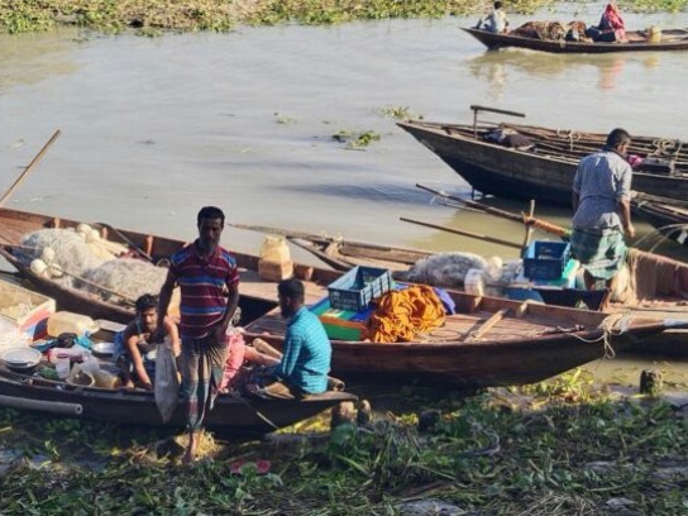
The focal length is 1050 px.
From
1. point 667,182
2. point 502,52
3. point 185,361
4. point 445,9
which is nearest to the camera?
point 185,361

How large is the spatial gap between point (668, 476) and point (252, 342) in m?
3.13

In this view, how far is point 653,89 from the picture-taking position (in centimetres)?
1910

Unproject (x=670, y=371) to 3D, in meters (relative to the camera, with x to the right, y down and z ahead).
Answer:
(2.49, 0.86, 8.15)

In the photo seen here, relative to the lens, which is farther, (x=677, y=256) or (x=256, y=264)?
(x=677, y=256)

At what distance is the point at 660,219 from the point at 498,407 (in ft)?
13.1

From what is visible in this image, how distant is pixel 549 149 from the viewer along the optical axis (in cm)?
1251

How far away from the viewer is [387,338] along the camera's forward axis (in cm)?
744

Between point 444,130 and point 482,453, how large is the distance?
7708 mm

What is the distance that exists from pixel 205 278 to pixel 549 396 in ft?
9.50

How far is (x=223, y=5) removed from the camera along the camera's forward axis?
87.8ft

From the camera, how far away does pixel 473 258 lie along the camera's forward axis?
8.50 metres

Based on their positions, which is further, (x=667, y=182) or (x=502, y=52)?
(x=502, y=52)

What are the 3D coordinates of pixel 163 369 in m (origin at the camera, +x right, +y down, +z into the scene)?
(-1.16, 0.72, 6.72)

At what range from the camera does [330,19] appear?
2583 cm

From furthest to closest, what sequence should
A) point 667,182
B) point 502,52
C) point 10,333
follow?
point 502,52 → point 667,182 → point 10,333

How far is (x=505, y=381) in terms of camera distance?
7.46 metres

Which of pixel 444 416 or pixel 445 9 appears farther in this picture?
pixel 445 9

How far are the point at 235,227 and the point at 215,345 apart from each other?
4.67 metres

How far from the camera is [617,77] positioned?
20211mm

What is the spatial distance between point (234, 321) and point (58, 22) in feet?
66.0

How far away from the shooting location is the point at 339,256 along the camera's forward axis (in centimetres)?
951

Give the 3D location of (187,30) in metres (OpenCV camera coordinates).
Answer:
(-3.74, -5.44, 25.13)
